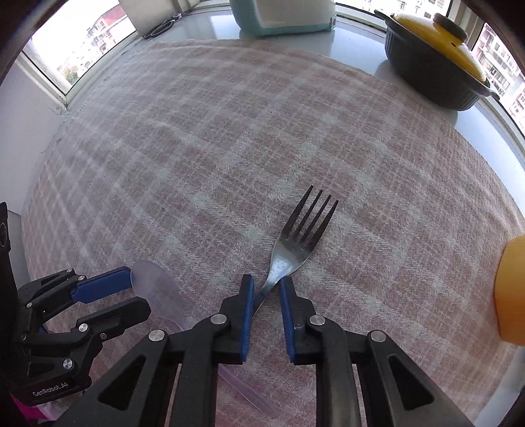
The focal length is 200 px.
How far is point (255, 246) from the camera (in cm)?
13.3
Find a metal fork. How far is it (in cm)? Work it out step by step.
Position in the image: (292, 249)
Edge pixels: (274, 244), (304, 262)
Apparent span = √((304 − 274)² + (262 − 244)²) = 35 px
True span ≈ 2.2 cm
Depth = focal length × true span ÷ apparent span = 200 × 2.2 ÷ 35 = 12.6 cm
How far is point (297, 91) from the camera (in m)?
0.158
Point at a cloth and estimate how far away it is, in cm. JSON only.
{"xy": [184, 165], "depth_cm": 15.3}
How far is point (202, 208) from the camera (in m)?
0.143
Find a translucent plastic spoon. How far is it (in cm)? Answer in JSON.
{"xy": [152, 283], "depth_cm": 13.4}
